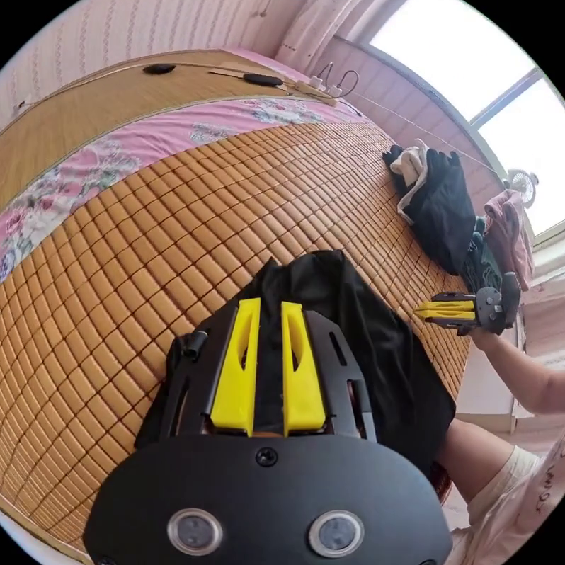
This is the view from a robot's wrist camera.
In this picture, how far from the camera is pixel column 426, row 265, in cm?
51.6cm.
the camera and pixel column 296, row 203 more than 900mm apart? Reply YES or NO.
NO.
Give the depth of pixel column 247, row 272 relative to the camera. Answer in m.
0.291m.
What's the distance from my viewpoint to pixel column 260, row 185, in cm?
36.6cm.
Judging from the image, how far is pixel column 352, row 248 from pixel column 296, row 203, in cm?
14.4cm.
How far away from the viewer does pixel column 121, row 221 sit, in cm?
24.3cm.
